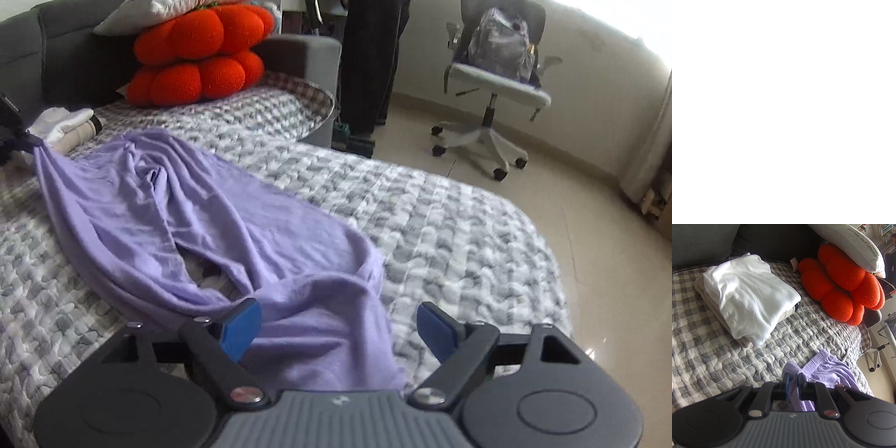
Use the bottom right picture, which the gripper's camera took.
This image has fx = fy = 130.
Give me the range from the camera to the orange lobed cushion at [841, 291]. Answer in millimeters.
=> about 411 mm
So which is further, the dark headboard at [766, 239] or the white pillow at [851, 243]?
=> the dark headboard
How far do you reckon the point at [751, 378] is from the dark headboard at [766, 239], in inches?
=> about 17.6 in
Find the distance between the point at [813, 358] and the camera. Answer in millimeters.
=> about 287 mm
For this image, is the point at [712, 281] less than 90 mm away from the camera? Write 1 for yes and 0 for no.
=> 0
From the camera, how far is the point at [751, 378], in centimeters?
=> about 20.4 cm
